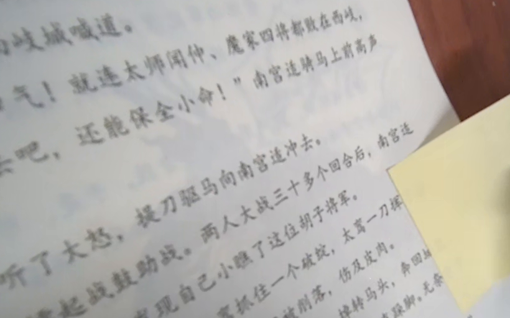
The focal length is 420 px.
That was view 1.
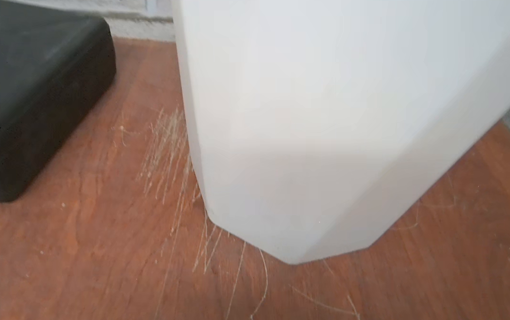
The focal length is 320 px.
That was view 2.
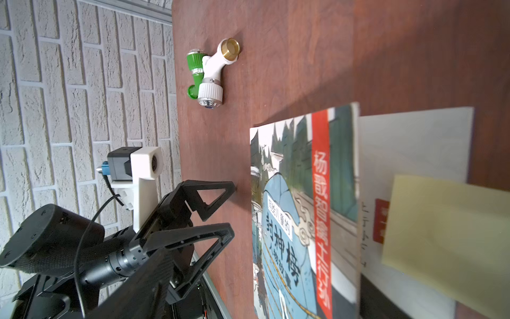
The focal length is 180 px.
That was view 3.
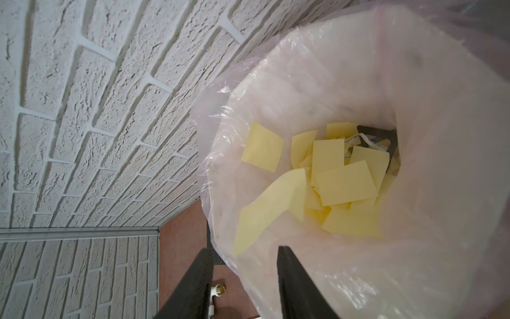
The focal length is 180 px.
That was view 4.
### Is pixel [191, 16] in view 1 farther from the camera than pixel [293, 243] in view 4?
no

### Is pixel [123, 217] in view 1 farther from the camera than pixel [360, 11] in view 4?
no

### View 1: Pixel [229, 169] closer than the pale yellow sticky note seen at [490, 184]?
yes

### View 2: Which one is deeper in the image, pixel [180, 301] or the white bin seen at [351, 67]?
pixel [180, 301]

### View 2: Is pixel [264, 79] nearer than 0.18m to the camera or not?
yes

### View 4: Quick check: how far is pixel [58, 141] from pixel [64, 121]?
0.067m

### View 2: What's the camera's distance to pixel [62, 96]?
0.243m

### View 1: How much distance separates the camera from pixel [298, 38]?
0.121m

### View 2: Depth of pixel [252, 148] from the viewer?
0.156m

